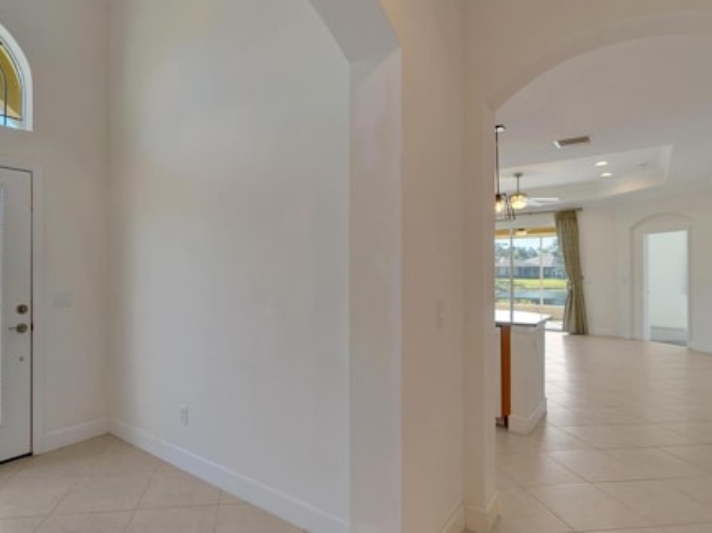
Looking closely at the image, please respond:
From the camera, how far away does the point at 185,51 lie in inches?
117

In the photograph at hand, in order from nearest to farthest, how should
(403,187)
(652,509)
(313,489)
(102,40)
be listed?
1. (403,187)
2. (313,489)
3. (652,509)
4. (102,40)

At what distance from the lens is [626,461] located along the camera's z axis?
3381 mm

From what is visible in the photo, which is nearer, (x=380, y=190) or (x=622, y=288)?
(x=380, y=190)

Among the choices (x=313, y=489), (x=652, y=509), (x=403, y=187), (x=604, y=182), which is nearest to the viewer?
(x=403, y=187)

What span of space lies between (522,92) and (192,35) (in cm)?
261

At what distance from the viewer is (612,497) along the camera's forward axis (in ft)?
9.31

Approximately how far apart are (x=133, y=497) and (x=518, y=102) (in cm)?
416

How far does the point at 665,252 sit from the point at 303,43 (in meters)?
9.07

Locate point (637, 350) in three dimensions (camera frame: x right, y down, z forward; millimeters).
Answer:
(4719, 1435, 7909)

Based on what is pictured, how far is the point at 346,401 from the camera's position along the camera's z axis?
2.21 m

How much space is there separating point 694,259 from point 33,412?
9743 millimetres

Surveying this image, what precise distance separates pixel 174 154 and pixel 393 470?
8.32 feet

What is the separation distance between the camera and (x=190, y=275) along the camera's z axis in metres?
2.89

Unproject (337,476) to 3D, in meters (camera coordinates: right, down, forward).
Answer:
(-0.11, 1.09, 2.23)

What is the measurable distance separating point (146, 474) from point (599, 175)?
8.26m

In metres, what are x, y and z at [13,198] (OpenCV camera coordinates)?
(-2.57, -0.51, 2.94)

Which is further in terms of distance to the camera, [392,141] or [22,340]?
[22,340]

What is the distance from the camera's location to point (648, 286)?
9.03 metres

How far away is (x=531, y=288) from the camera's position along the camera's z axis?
11.1m

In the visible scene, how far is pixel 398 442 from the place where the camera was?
178cm

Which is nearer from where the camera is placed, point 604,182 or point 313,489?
point 313,489

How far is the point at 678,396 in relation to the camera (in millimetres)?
5219
